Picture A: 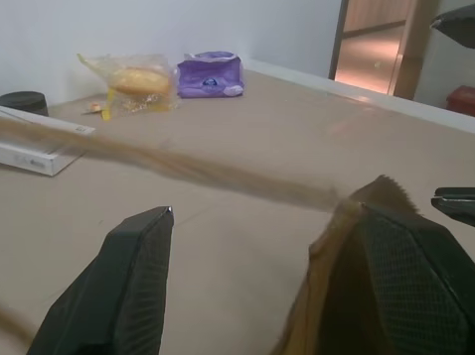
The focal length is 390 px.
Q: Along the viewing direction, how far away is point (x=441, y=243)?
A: Seen from the camera, point (x=441, y=243) lies at a depth of 0.073 metres.
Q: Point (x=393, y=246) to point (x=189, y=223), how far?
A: A straight line from point (x=393, y=246) to point (x=189, y=223) would be 0.317 metres long.
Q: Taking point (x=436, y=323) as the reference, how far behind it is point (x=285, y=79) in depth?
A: From the viewpoint, point (x=285, y=79) is farther than point (x=436, y=323) by approximately 0.827 metres.
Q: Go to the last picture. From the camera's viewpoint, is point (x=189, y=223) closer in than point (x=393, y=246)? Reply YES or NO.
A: NO
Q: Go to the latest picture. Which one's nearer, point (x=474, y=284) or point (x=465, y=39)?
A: Checking point (x=474, y=284) against point (x=465, y=39), the one with less depth is point (x=474, y=284).
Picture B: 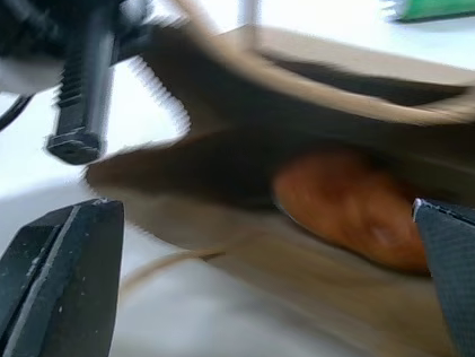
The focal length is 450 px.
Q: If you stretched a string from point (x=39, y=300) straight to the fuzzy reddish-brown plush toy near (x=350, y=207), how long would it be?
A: The Euclidean distance from point (x=39, y=300) to the fuzzy reddish-brown plush toy near (x=350, y=207) measures 0.154 metres.
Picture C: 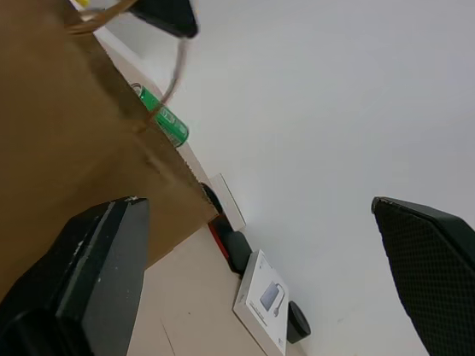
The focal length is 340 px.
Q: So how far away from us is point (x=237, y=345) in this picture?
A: The range from the camera to point (x=237, y=345) is 0.437 metres.
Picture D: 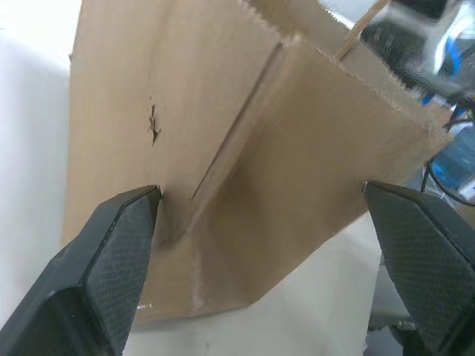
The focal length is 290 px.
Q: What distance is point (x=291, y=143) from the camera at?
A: In camera coordinates, point (x=291, y=143) has a depth of 0.087 metres.
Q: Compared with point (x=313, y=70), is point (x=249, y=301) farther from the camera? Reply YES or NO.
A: YES
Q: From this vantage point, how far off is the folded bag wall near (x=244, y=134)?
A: From where the picture was taken, the folded bag wall near (x=244, y=134) is about 0.072 metres away.
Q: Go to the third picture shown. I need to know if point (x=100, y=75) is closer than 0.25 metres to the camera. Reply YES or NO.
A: YES
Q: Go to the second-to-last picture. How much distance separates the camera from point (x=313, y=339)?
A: Relative to the camera, point (x=313, y=339) sits at a depth of 0.661 metres.
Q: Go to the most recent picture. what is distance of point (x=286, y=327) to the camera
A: The scene depth at point (x=286, y=327) is 0.174 metres.
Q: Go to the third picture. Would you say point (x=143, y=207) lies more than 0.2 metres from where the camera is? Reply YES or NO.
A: NO
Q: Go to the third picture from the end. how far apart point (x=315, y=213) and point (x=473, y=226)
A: Going straight from point (x=315, y=213) to point (x=473, y=226) covers 0.119 metres.
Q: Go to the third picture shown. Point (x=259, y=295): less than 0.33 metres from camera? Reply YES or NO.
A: NO
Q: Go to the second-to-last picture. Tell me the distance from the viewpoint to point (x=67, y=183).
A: Point (x=67, y=183) is at a depth of 0.095 metres.
